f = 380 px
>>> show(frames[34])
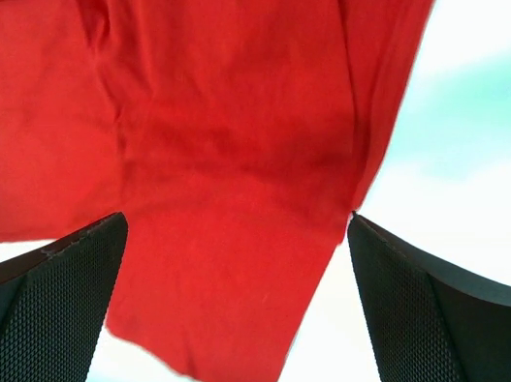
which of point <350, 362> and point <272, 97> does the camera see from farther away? Point <350, 362>.
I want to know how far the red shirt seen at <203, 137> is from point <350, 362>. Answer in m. About 0.186 m.
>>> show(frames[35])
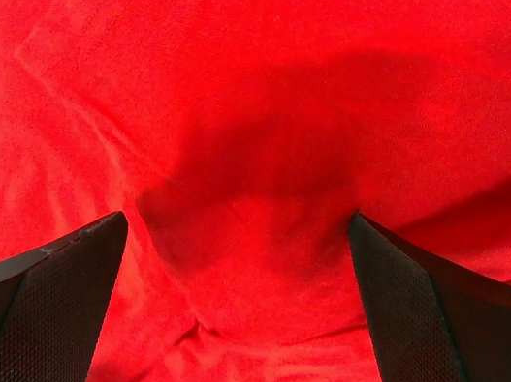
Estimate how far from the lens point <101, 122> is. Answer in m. About 0.143 m.
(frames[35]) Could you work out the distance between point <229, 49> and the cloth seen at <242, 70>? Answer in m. About 0.008 m.
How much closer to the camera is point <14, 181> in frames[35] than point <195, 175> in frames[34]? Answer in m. 0.089 m.
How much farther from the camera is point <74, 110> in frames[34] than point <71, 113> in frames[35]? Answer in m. 0.129 m.
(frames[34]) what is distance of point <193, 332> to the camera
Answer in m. About 0.317 m.
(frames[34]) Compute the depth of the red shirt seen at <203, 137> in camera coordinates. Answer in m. About 0.243 m.
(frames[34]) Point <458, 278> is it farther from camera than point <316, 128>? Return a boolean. False
